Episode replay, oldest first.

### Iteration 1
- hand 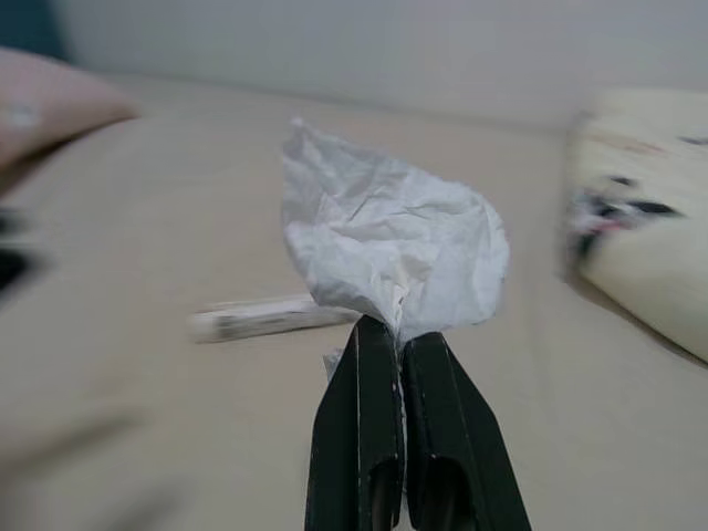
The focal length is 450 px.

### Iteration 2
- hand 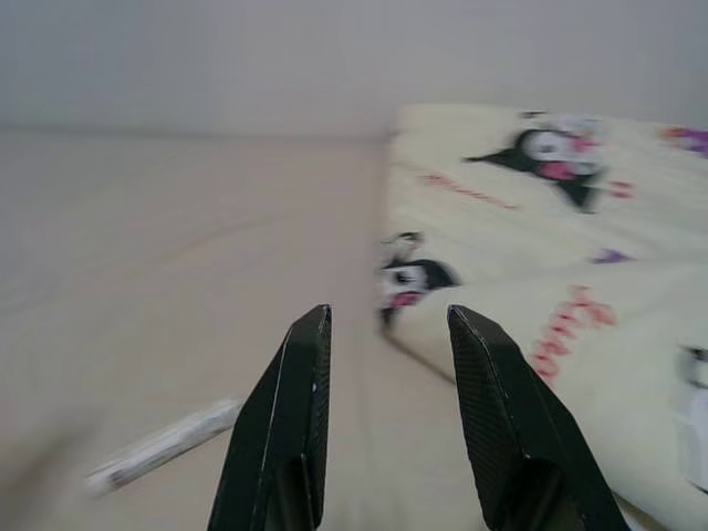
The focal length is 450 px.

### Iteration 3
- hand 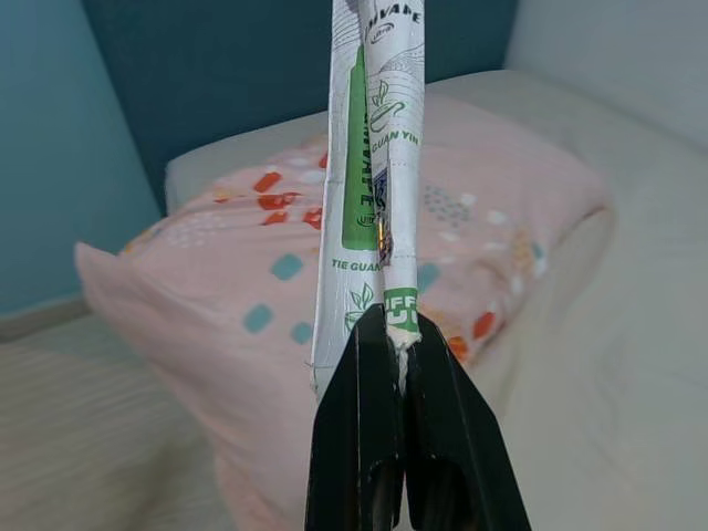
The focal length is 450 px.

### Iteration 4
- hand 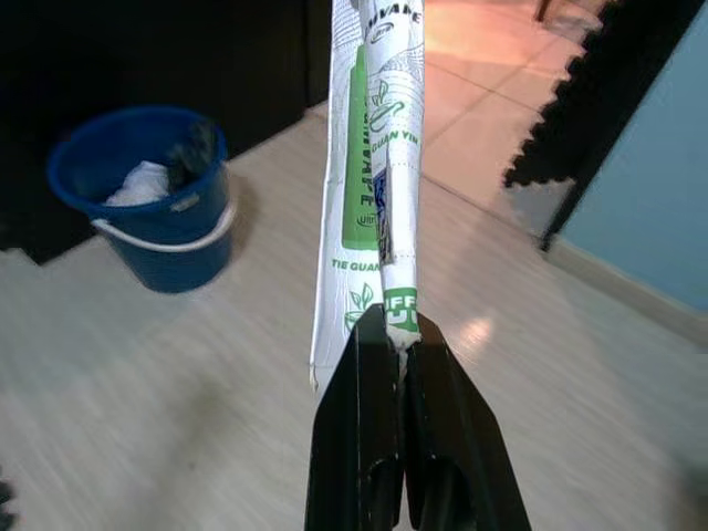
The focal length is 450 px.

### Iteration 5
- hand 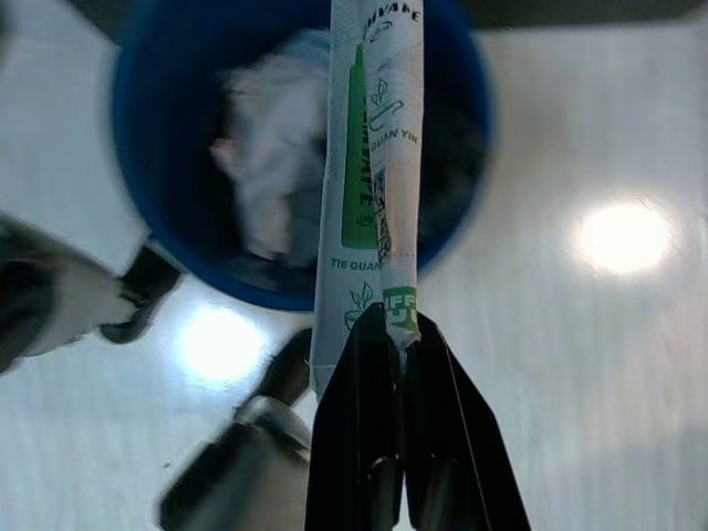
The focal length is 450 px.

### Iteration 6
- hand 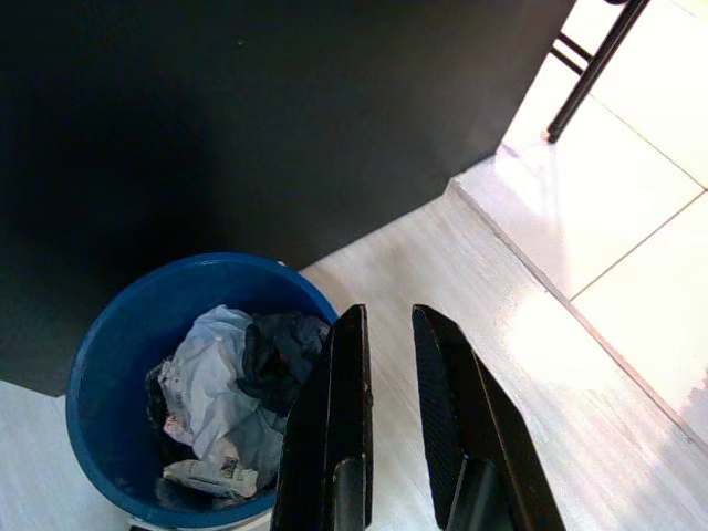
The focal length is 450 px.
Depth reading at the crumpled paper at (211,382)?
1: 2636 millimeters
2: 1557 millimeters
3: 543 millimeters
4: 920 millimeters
3: 543 millimeters
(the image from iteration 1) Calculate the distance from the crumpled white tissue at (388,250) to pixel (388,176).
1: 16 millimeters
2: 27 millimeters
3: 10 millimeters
2: 27 millimeters
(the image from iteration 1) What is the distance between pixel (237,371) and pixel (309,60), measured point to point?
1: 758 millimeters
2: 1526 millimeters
1: 758 millimeters
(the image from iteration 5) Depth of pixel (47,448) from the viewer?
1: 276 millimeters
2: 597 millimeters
2: 597 millimeters
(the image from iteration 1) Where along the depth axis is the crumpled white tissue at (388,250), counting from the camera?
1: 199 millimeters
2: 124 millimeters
2: 124 millimeters
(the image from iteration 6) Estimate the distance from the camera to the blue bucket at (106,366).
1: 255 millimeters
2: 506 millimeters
2: 506 millimeters
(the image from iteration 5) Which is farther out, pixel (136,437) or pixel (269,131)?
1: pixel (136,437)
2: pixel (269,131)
1: pixel (136,437)
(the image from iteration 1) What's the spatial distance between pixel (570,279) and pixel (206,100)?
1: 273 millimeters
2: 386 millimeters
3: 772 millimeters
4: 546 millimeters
3: 772 millimeters
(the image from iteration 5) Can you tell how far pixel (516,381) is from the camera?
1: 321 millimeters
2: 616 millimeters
2: 616 millimeters
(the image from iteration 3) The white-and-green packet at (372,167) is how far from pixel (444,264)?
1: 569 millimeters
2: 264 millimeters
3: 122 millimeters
2: 264 millimeters
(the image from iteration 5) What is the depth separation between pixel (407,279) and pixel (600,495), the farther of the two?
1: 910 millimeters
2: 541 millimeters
2: 541 millimeters
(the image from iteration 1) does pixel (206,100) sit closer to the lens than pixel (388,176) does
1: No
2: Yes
1: No
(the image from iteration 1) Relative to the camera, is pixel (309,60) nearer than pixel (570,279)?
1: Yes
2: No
2: No
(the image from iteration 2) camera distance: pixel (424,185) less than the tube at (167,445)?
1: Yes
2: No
2: No
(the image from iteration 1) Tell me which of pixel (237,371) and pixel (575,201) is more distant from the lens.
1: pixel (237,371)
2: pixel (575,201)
2: pixel (575,201)
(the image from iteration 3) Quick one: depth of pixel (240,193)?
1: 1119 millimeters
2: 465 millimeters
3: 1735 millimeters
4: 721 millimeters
2: 465 millimeters
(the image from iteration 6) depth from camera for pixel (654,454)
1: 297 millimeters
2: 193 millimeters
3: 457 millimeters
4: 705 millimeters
4: 705 millimeters
